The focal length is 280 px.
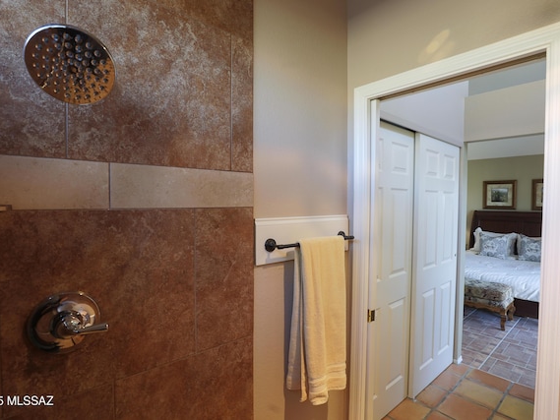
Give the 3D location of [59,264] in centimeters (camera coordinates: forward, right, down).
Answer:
(74, -58, 14)

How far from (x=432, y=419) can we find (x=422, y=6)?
8.53 ft

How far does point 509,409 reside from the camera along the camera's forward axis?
2.14m

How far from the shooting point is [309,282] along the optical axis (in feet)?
3.93

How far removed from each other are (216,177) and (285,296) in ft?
2.04

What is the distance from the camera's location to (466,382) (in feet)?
8.13

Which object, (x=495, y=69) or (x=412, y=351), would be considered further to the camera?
(x=412, y=351)

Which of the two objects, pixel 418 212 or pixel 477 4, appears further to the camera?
pixel 418 212

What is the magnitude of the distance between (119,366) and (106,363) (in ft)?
0.12

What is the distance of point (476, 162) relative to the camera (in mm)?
6019

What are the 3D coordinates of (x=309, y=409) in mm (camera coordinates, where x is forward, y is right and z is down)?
(1370, 145, 975)

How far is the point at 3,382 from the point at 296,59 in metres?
1.44

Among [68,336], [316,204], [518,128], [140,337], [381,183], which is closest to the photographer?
[68,336]

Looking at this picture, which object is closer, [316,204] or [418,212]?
[316,204]

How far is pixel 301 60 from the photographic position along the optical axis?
4.20 feet

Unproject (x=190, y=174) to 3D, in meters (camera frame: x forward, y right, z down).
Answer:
(0.94, -0.30, -0.12)

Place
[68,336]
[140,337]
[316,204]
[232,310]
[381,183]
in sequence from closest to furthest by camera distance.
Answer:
[68,336]
[140,337]
[232,310]
[316,204]
[381,183]

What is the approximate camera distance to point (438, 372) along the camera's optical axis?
100 inches

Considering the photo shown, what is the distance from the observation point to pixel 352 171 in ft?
4.91

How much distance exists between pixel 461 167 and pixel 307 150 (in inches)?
83.4

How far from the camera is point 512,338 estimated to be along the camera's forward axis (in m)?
3.29

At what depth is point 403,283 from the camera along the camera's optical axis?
2.09 metres

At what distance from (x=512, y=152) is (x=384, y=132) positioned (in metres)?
5.10
